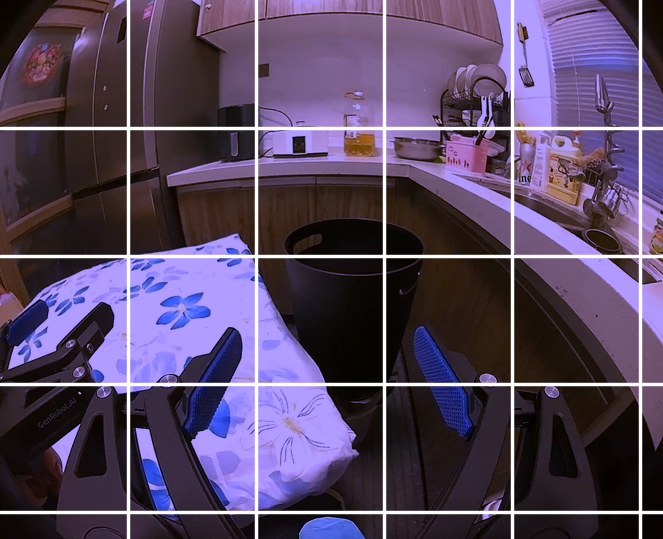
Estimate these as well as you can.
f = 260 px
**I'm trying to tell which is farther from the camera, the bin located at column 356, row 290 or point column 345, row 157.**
point column 345, row 157

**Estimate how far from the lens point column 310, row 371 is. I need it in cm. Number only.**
26.5

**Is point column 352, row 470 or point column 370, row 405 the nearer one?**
point column 370, row 405

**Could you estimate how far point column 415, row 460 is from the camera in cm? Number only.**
60.2

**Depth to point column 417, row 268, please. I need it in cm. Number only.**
33.9

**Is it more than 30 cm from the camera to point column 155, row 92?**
Yes.

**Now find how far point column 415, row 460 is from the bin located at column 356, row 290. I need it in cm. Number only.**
72.4

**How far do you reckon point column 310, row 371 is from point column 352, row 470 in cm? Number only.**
63.5

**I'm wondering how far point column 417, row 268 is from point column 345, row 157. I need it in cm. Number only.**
82.2

